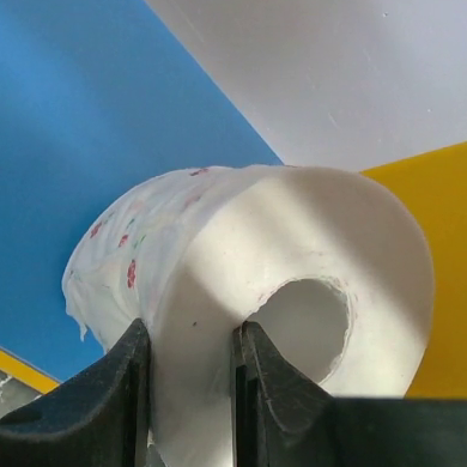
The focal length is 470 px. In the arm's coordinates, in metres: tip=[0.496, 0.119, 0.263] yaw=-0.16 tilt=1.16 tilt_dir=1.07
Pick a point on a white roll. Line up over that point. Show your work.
White roll: at (311, 253)
Where the gripper would land: (87, 336)
Gap right in the picture ~ 0.018 m
Gap up in the picture ~ 0.021 m
Picture right, in the arm's axes = (cos(yaw), sin(yaw)) = (cos(-0.16), sin(-0.16)) = (0.987, -0.159)
Picture up, in the arm's axes = (-sin(yaw), cos(yaw)) = (0.159, 0.987)
Move = gap right * picture right + gap up * picture up = 0.018 * (0.987, -0.159) + 0.021 * (0.159, 0.987) = (0.021, 0.018) m
Goal = tip + move = (0.496, 0.119) + (0.021, 0.018) = (0.517, 0.137) m
Distance to move = sqrt(0.021**2 + 0.018**2) = 0.028 m
Lined up already (within 0.02 m)? 0.028 >= 0.02, so no
